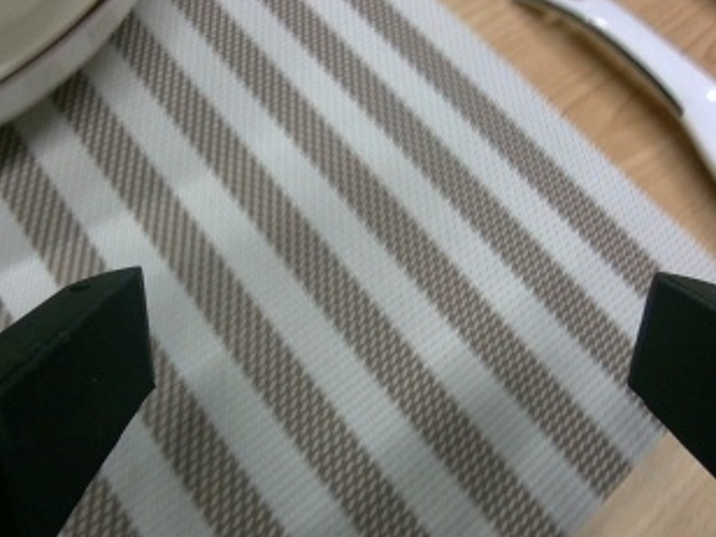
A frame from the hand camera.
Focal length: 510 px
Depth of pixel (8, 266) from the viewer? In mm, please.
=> Close to 113 millimetres.
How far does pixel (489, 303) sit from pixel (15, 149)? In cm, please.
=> The distance is about 12.5 centimetres.
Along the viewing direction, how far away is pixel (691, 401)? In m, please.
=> 0.078 metres.
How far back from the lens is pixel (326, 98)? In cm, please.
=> It's about 14.3 centimetres away.
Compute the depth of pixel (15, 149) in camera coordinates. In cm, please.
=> I'd say 12.5 centimetres.
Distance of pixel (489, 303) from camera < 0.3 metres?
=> yes
